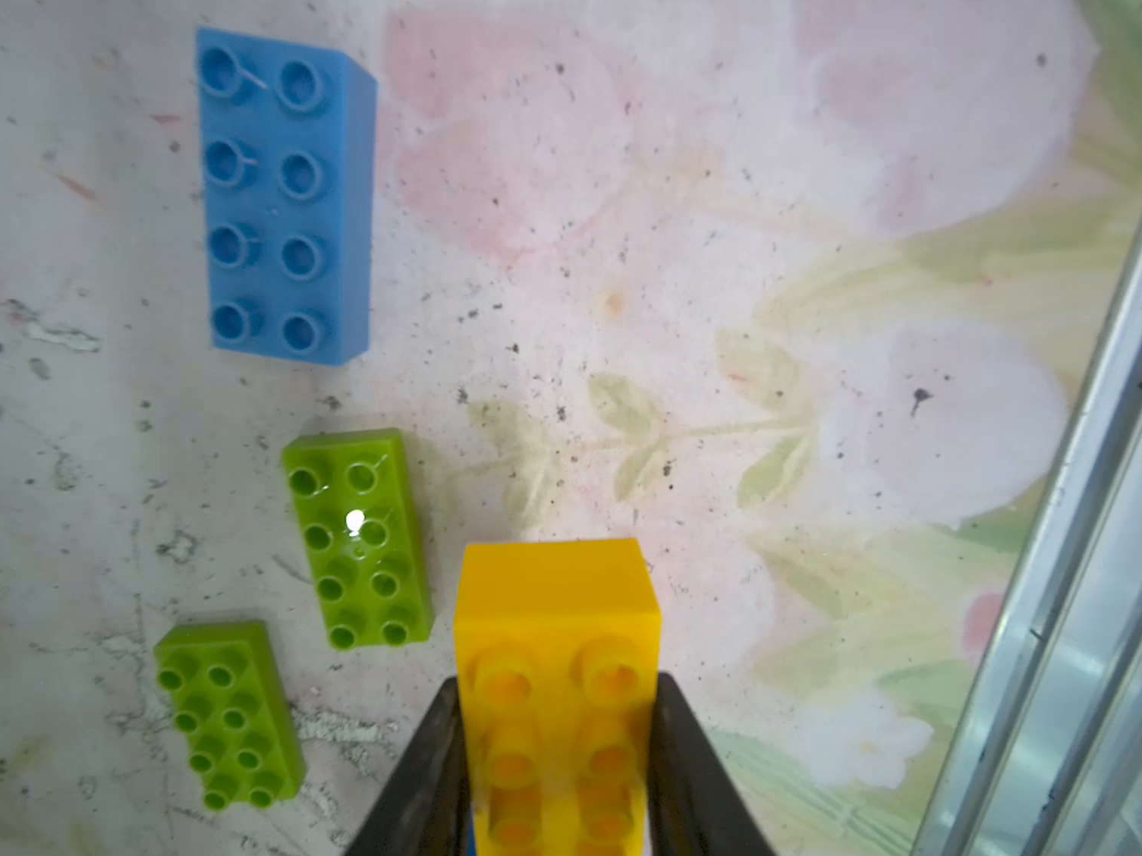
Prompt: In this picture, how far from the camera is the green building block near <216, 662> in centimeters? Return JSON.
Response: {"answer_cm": 15.9}

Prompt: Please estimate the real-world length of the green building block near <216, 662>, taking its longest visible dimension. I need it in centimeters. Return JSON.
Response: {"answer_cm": 6.3}

